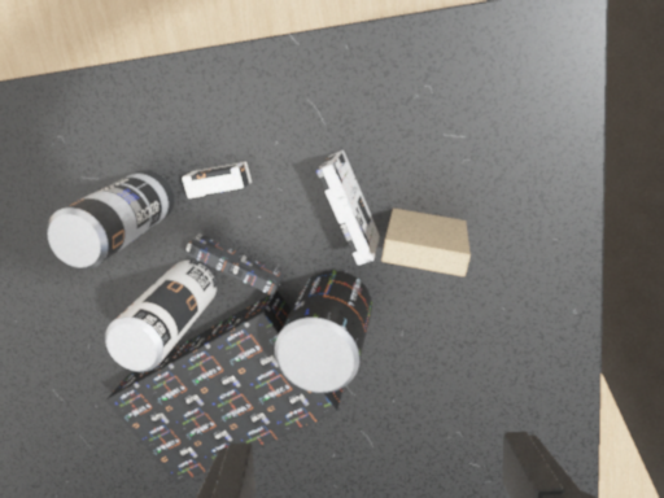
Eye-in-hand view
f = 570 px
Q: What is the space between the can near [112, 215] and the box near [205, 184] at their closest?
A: 1 in.
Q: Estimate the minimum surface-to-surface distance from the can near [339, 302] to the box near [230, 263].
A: 1 in.
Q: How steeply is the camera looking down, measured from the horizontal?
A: 66 deg.
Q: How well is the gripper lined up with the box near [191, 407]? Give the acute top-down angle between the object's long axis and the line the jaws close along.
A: 32 deg.
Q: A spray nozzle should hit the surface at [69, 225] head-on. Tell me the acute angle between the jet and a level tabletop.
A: 90 deg.
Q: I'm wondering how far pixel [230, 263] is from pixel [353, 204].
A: 6 in.
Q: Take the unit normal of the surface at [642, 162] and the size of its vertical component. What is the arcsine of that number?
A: 0 deg.
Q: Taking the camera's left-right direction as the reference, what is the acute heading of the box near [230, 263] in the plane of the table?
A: 24 deg.
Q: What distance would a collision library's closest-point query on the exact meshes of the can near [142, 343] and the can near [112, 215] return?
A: 2 in.
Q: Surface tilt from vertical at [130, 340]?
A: 90 deg.
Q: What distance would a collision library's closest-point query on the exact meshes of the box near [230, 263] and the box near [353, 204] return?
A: 4 in.
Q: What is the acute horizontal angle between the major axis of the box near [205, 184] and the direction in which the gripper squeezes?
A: 9 deg.
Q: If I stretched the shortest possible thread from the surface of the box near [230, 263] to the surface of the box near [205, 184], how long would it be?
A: 2 in.
